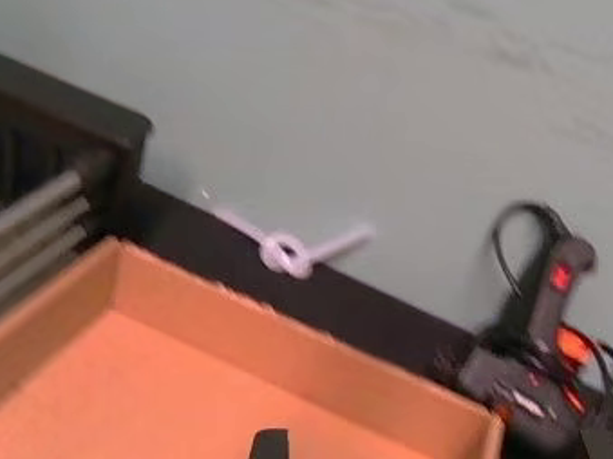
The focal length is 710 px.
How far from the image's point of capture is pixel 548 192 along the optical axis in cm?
36.3

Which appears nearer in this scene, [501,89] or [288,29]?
[501,89]

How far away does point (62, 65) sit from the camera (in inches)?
18.26

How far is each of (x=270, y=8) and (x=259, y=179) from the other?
0.334ft

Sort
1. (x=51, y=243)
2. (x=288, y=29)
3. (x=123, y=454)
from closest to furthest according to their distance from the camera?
(x=123, y=454) < (x=51, y=243) < (x=288, y=29)

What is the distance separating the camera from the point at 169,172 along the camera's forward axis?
0.46m

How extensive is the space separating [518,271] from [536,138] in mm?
79

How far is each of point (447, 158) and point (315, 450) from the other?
6.52 inches

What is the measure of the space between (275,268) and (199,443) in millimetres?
135

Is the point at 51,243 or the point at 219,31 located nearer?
the point at 51,243

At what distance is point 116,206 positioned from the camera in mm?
350

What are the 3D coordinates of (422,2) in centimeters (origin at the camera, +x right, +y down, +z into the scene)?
(5.8, -11.3, 35.0)

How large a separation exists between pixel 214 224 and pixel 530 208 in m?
0.19

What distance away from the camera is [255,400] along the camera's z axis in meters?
0.34

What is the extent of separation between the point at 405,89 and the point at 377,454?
0.607 ft

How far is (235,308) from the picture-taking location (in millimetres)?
341

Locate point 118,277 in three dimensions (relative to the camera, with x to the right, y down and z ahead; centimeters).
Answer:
(-8.9, 2.3, 35.9)

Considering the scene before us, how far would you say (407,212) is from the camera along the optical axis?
0.40m

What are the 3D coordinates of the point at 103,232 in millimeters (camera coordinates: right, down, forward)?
(-94, 1, 353)

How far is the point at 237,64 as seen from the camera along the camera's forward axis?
0.41 m

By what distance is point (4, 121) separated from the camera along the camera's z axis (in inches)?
13.96

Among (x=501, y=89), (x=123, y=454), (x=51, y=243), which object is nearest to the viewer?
(x=123, y=454)

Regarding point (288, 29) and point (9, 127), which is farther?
point (288, 29)
